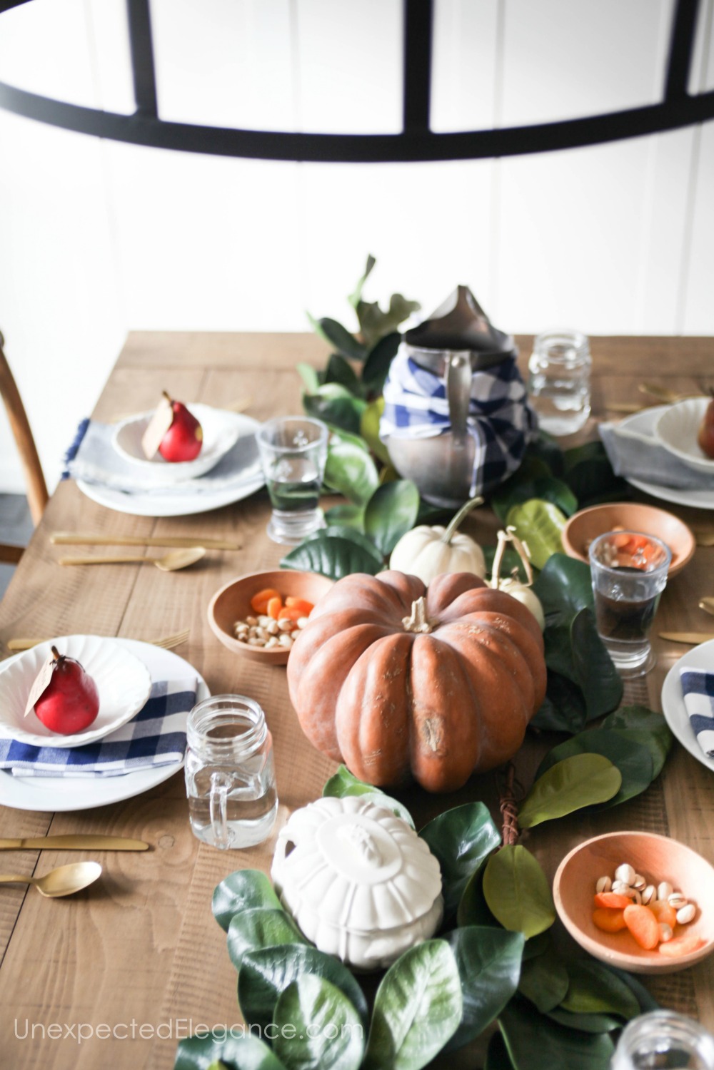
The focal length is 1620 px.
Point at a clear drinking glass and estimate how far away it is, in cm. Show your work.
Position in the image: (230, 772)
Endpoints: (225, 695), (235, 847)
Apparent size = sqrt((235 - 225)^2 + (847 - 695)^2) = 152 px
Real size: about 14.3 cm
Depth = focal length * real size / apparent size = 1620 * 14.3 / 152 = 152.4 cm
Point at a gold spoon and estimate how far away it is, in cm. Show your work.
Position in the image: (158, 562)
Endpoints: (59, 562), (205, 556)
Apparent size = sqrt((205 - 59)^2 + (562 - 556)^2) = 146 px
Real size: about 17.2 cm
Depth = focal length * real size / apparent size = 1620 * 17.2 / 146 = 190.8 cm
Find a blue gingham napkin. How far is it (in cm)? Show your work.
Position in the image: (484, 417)
Endpoints: (384, 386), (531, 438)
Apparent size = sqrt((531 - 384)^2 + (438 - 386)^2) = 156 px
Real size: about 18.6 cm
Depth = focal length * real size / apparent size = 1620 * 18.6 / 156 = 193.2 cm
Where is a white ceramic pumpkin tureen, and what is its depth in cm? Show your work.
Position in the image: (356, 879)
Endpoints: (293, 815), (420, 939)
Apparent size = sqrt((420 - 293)^2 + (939 - 815)^2) = 177 px
Real size: about 15.1 cm
Depth = focal length * real size / apparent size = 1620 * 15.1 / 177 = 138.2 cm
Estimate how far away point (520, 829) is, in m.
1.51
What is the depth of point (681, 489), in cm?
200.9
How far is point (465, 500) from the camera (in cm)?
196.2
